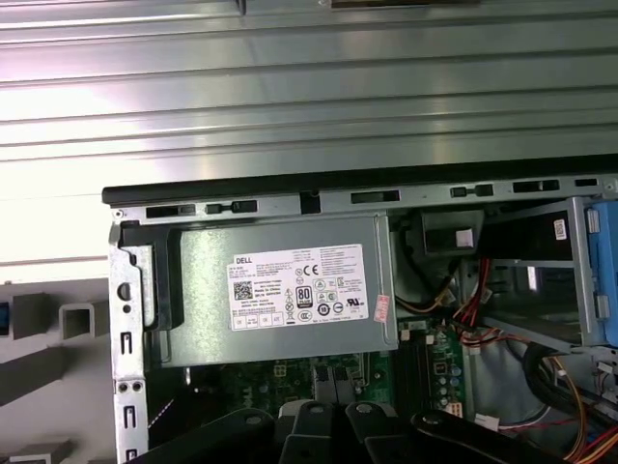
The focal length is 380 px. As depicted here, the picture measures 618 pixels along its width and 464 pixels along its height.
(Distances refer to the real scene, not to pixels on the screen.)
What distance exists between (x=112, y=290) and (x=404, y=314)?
256 millimetres

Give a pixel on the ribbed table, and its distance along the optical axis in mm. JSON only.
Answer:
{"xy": [289, 98], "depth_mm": 383}

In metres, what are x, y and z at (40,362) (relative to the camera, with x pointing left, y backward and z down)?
(0.235, -0.330, 0.110)

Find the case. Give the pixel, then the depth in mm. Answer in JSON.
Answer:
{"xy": [338, 196], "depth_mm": 210}

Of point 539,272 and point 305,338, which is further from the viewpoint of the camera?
point 539,272

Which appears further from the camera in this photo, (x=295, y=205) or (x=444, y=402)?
(x=444, y=402)

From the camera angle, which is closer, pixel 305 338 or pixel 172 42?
pixel 305 338

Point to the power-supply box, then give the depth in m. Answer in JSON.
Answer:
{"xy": [279, 300], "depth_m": 0.216}

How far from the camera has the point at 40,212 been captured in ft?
1.22

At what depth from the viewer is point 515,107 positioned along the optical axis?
15.27 inches

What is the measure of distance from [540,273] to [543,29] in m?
0.25

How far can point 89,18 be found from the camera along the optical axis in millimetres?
382

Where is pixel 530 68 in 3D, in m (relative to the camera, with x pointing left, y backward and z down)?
(-0.229, -0.390, -0.174)

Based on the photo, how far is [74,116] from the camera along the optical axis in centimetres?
37.7

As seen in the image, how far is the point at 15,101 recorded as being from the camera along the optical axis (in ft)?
1.24

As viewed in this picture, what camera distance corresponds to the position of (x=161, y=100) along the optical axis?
380 mm

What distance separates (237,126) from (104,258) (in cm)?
18.4

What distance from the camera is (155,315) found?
20.3 centimetres

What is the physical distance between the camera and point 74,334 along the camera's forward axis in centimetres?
33.7

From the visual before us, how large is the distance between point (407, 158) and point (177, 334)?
277mm

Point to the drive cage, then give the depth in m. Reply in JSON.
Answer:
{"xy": [601, 261], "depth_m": 0.215}
